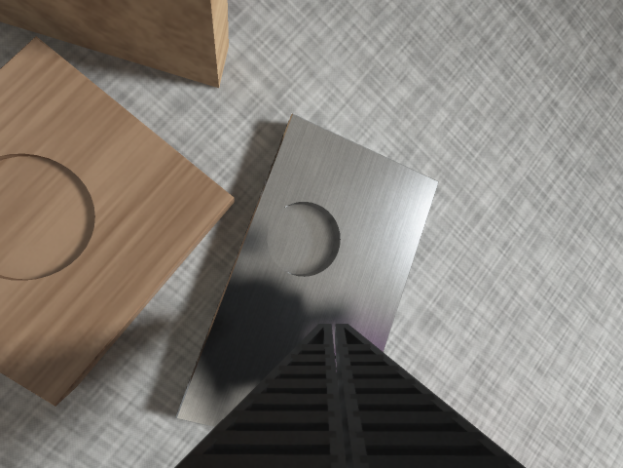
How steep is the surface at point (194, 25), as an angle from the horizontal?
90°
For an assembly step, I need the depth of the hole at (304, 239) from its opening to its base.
8 mm
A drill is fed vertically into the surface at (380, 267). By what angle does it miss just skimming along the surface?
90°
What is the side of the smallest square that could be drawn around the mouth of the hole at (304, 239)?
27 mm
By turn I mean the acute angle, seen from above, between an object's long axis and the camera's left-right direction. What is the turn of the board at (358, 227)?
70°
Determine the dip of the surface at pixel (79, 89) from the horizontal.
0°
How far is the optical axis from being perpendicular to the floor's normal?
77°
